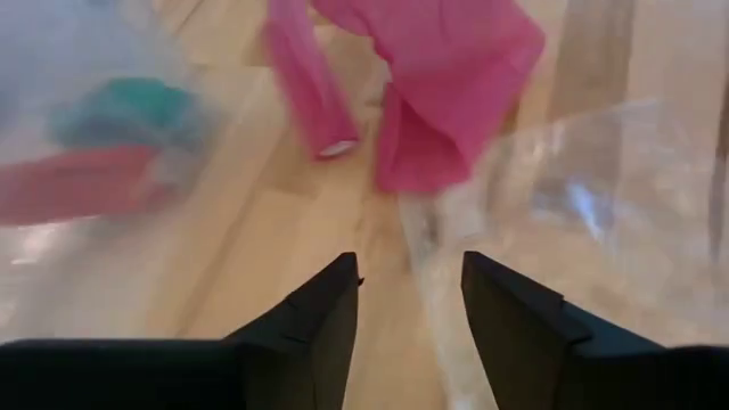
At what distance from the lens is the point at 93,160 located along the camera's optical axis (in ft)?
0.779

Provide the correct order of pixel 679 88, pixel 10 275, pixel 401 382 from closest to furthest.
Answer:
pixel 401 382 → pixel 679 88 → pixel 10 275

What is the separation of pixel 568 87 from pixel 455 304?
166mm

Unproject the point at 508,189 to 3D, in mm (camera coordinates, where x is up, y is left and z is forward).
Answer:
(12, -88, 229)

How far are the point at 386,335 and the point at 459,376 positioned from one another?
0.043 metres

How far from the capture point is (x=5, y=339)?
24.4cm

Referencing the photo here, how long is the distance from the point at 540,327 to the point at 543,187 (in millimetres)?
181

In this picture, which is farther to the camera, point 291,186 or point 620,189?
point 291,186

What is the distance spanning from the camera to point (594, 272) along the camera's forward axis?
0.200 meters

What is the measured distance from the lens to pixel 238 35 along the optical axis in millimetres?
346

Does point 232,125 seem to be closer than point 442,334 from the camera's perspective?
No

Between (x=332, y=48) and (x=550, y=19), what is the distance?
0.173 meters

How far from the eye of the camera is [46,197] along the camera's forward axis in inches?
9.50

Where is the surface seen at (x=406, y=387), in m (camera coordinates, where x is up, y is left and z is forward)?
(-0.094, -0.020, 0.193)

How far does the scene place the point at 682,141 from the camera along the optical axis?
213mm

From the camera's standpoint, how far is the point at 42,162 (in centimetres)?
23.4

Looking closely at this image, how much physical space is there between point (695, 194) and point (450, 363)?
16.6 cm

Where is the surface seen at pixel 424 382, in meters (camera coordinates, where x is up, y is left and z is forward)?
(-0.091, -0.030, 0.193)

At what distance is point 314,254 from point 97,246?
16.7 cm

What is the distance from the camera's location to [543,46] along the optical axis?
10.27 inches

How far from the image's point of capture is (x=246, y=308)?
0.227m

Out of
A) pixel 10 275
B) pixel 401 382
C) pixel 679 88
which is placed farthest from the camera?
pixel 10 275

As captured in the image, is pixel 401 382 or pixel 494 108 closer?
pixel 401 382
